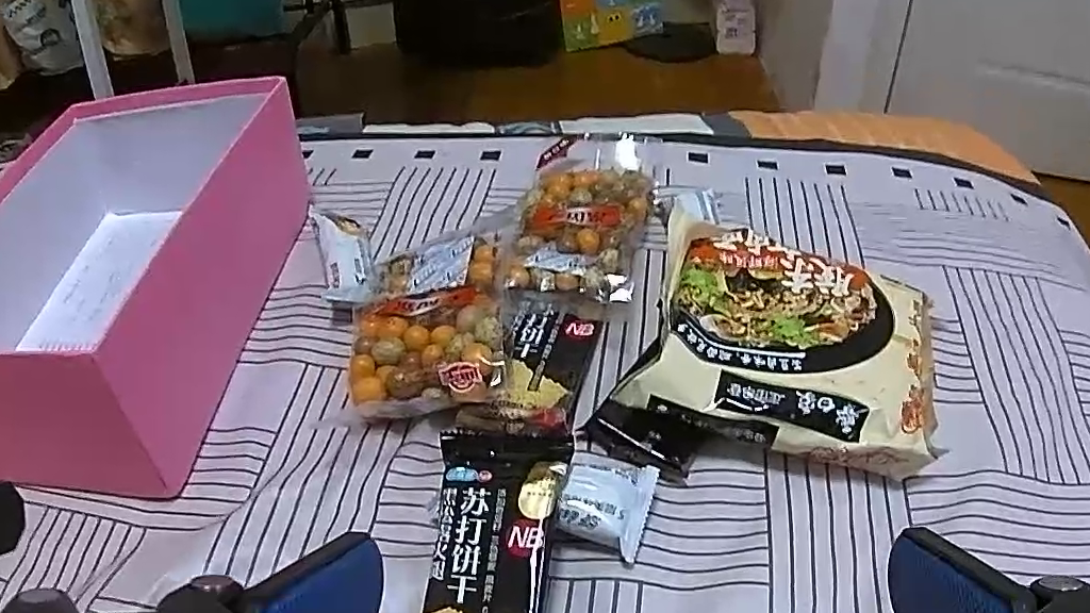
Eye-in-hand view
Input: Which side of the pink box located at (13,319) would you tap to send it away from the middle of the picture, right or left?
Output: Right.
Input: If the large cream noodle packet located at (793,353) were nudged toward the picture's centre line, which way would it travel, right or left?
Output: Left.
